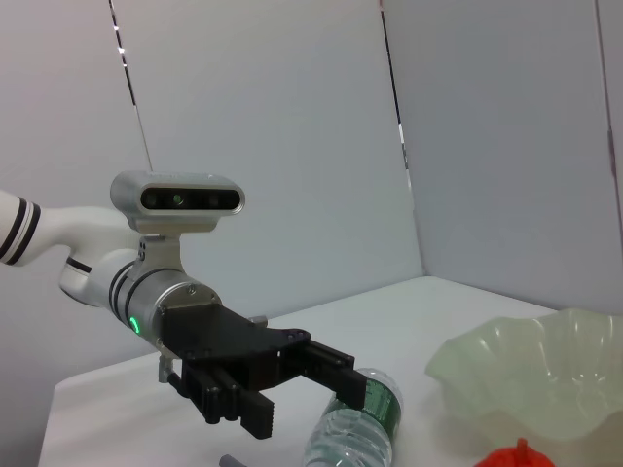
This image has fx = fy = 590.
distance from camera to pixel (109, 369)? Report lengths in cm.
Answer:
81.8
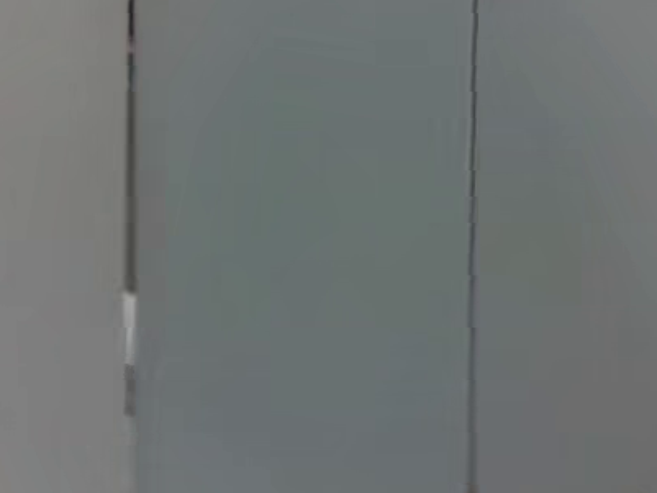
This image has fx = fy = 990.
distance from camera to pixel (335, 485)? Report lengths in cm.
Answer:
65.0
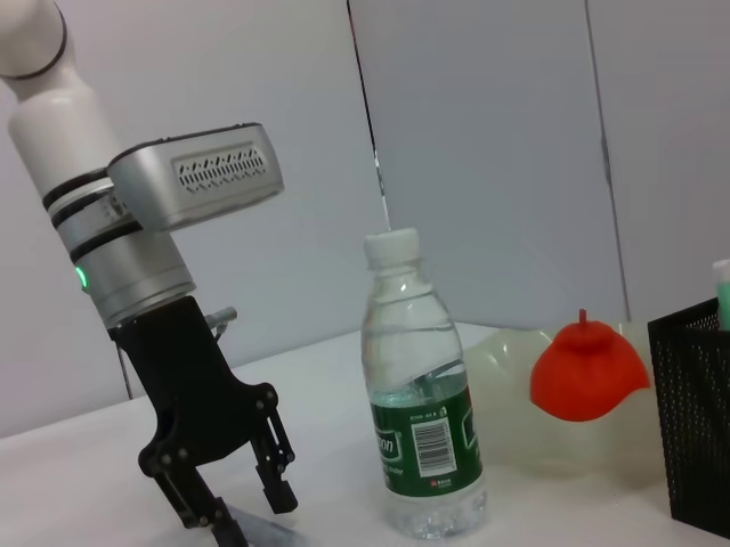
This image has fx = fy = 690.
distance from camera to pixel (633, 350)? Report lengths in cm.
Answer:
50.9
